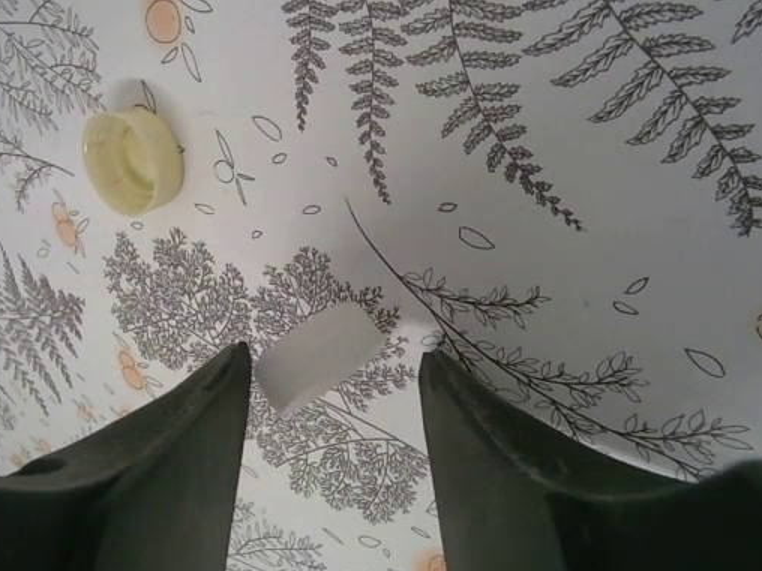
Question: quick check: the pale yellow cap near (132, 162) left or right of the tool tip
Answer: left

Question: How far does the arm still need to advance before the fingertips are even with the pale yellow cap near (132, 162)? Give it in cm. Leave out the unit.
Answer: 6.3

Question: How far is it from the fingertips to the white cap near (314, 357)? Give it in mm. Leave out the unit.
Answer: 13

